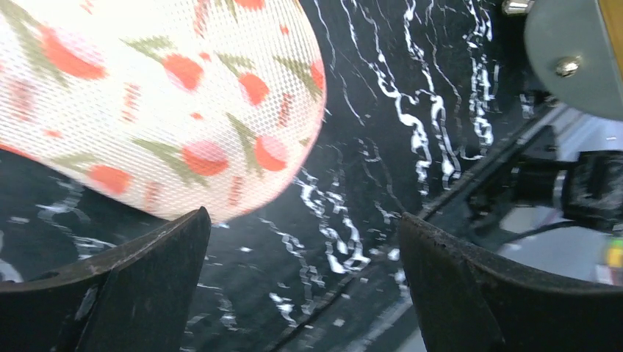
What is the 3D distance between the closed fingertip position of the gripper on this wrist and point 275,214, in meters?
0.130

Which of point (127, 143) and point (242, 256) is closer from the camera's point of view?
point (127, 143)

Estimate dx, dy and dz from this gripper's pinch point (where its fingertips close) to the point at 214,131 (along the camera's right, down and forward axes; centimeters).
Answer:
(-5.5, -4.8, 4.9)

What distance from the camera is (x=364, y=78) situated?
0.985 feet

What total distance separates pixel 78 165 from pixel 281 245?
166 millimetres

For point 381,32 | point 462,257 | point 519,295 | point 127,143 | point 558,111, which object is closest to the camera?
point 519,295

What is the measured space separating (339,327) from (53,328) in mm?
313

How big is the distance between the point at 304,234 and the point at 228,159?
0.391ft

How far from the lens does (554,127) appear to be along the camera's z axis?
18.48 inches

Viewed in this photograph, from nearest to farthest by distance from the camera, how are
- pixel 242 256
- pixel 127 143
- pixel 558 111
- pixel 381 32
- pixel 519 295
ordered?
pixel 519 295, pixel 127 143, pixel 242 256, pixel 381 32, pixel 558 111

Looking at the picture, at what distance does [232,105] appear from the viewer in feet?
0.668

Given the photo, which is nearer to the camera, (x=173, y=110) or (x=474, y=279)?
(x=474, y=279)

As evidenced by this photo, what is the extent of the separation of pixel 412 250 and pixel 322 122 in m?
0.181

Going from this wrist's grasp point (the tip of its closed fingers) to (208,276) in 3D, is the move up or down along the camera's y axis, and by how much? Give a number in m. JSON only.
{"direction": "down", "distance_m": 0.061}

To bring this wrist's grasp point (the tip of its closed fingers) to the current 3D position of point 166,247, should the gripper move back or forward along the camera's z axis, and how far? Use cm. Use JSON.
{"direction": "back", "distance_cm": 4.5}

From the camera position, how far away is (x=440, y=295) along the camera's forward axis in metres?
0.099

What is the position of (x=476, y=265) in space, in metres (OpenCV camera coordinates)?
(0.044, 0.023, 0.082)

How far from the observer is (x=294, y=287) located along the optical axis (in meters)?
0.297

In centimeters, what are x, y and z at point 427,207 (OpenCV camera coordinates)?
(14.1, 3.3, 36.7)

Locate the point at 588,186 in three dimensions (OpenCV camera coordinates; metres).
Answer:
(0.303, 0.008, 0.336)

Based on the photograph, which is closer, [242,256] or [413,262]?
[413,262]

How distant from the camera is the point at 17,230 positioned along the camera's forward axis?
195mm

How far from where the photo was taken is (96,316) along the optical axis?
0.070 m

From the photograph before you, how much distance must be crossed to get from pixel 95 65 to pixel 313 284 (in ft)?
0.807

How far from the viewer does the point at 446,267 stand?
0.312 feet

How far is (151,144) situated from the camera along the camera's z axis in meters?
0.180

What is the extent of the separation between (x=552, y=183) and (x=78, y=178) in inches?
18.42
